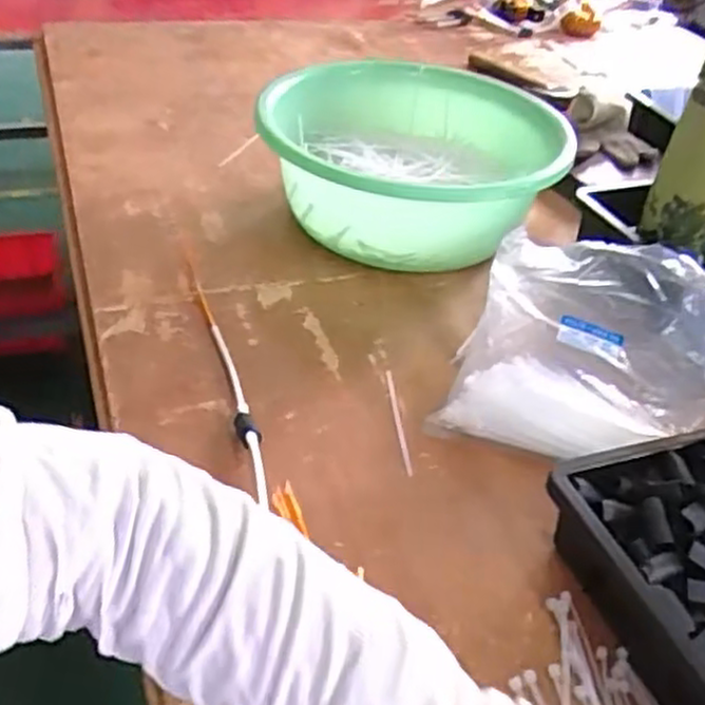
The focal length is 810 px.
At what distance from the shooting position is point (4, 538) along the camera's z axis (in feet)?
0.870

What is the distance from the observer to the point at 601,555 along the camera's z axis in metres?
0.462

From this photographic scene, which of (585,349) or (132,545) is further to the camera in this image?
(585,349)

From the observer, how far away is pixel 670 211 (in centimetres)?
75.9

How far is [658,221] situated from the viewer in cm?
77.4

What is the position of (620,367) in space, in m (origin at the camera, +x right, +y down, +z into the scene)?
(0.216, 0.012, 0.643)

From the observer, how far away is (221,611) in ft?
0.951

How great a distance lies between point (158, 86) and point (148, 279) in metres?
0.432

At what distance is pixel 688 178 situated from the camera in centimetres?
74.0

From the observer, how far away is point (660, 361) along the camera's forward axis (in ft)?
2.167

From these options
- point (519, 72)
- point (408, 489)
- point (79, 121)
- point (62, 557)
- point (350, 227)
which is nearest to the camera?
point (62, 557)

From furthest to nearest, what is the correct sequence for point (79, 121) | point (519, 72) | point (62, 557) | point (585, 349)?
point (519, 72) → point (79, 121) → point (585, 349) → point (62, 557)

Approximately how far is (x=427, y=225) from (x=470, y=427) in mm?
202

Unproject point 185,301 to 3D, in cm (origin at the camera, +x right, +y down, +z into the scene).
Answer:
(-14.8, -4.5, 71.6)

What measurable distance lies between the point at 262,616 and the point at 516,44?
131.1cm

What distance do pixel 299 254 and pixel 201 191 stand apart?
147mm

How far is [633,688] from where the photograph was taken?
0.460m

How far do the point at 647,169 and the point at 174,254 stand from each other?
0.583m

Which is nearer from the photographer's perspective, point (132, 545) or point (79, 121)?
point (132, 545)

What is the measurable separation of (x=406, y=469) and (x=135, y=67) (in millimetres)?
783

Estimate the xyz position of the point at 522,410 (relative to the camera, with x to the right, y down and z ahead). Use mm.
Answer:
(131, 44, 617)

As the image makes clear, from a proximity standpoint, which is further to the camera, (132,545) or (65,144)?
(65,144)

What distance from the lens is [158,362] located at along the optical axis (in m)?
0.659
